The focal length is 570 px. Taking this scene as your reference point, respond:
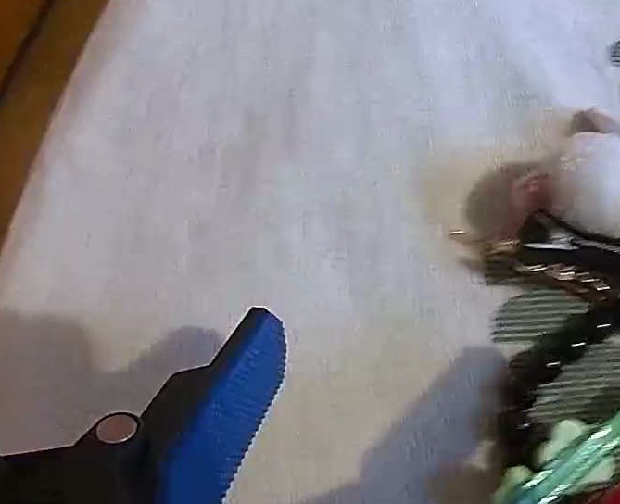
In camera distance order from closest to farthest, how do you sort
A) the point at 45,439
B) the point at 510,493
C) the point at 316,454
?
the point at 510,493, the point at 316,454, the point at 45,439

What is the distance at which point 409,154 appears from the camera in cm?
17.5

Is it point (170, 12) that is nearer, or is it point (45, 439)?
point (45, 439)

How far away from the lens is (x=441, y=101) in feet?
0.590

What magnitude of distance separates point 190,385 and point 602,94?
0.160 meters

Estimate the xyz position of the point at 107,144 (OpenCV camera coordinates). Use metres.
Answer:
(-0.084, -0.040, 0.222)

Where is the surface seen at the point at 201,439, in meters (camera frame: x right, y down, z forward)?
(-0.018, 0.030, 0.088)

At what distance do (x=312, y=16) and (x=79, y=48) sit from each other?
85.6 centimetres

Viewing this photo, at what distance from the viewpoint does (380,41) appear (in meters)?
0.195

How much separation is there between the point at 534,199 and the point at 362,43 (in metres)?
0.093

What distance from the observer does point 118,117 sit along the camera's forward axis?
8.93 inches

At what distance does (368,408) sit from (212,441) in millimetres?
66

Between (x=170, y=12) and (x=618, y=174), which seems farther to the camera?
(x=170, y=12)

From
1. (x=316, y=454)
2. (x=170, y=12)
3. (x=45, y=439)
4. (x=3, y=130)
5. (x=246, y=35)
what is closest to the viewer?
(x=316, y=454)

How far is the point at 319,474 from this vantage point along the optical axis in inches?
5.66

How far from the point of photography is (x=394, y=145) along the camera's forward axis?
177mm

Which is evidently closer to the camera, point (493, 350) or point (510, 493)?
point (510, 493)

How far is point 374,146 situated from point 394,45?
43 mm

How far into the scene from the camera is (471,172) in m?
0.168

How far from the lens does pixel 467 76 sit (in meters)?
0.182

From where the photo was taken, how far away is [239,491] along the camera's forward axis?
5.77 inches

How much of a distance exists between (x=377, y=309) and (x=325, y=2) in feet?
0.412

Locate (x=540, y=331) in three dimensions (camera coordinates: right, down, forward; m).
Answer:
(0.062, 0.023, 0.148)
